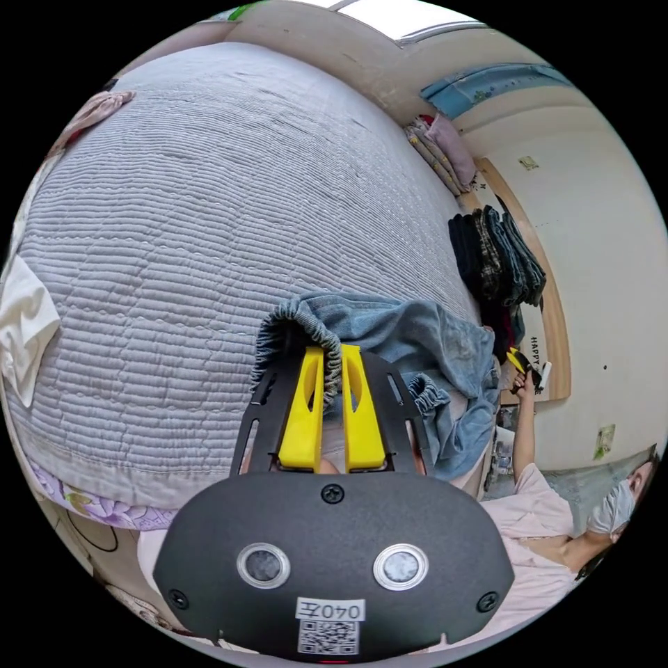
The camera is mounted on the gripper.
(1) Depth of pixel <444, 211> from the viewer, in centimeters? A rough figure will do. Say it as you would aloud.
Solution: ninety-eight centimetres
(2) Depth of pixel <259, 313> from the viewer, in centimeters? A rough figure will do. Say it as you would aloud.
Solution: twenty-two centimetres
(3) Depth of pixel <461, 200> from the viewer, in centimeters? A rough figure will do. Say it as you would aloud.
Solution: one hundred forty-three centimetres
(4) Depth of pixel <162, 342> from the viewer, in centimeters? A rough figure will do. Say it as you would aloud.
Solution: fifteen centimetres
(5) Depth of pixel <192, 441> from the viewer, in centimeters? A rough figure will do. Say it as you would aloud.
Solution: fifteen centimetres
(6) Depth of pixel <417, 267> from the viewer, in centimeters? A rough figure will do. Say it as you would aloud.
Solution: fifty centimetres
